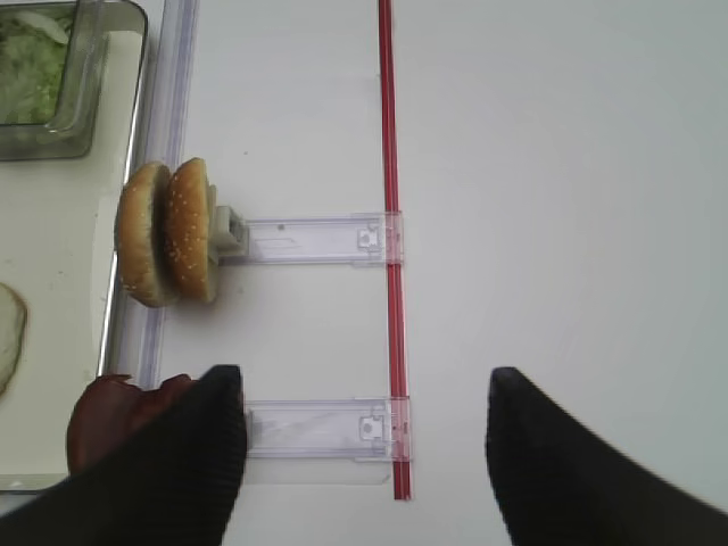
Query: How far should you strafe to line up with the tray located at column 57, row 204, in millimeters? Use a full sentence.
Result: To be in line with the tray located at column 57, row 204, the fingertips should slide 224 mm left.
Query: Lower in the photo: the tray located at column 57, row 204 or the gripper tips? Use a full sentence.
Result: In the photo, the gripper tips appear lower than the tray located at column 57, row 204.
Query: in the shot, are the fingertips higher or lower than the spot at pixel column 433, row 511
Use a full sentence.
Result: The fingertips are higher in the shot.
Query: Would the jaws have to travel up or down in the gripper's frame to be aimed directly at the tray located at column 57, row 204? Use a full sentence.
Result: To aim directly at the tray located at column 57, row 204, the end effector must shift, in its own frame, down.
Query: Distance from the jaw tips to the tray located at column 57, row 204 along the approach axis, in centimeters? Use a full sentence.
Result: The axial distance from the jaws to the tray located at column 57, row 204 is 29.7 cm.
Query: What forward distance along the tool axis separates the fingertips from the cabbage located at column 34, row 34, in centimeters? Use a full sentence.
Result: Projected onto the approach axis, the distance from the fingertips to the cabbage located at column 34, row 34 comes to 36.2 cm.
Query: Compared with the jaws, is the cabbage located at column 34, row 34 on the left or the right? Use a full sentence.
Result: To reach the cabbage located at column 34, row 34, the hand has to go left.
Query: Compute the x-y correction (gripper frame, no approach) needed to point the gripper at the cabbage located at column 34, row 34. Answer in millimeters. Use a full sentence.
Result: The in-plane displacement from the gripper axis to the cabbage located at column 34, row 34 amounts to 251 mm left and 74 mm up.
